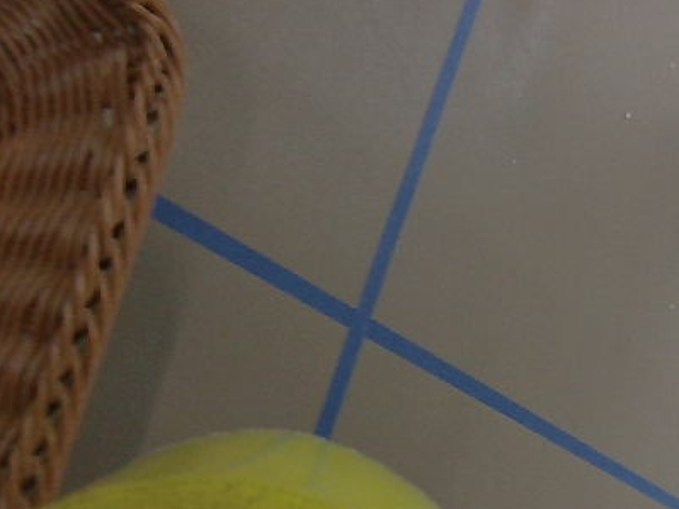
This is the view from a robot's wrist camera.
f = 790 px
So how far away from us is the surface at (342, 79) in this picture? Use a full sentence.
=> Along the camera's viewing axis, the surface at (342, 79) is 0.384 m out.
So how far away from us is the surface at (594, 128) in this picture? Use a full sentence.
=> Along the camera's viewing axis, the surface at (594, 128) is 0.510 m out.
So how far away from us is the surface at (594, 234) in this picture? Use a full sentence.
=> Along the camera's viewing axis, the surface at (594, 234) is 0.505 m out.
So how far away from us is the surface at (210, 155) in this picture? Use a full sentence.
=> Along the camera's viewing axis, the surface at (210, 155) is 0.338 m out.
